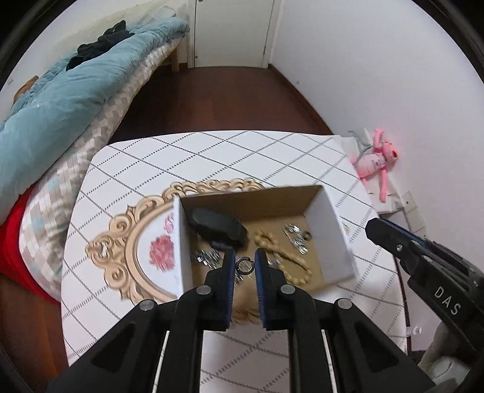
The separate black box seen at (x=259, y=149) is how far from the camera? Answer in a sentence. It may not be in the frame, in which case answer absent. absent
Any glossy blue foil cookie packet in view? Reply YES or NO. NO
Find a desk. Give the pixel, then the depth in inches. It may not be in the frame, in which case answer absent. (x=212, y=157), 12.5 inches
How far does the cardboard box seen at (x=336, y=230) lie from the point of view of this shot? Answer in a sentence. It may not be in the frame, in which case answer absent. The estimated depth of the cardboard box seen at (x=336, y=230) from the camera is 7.8 inches.
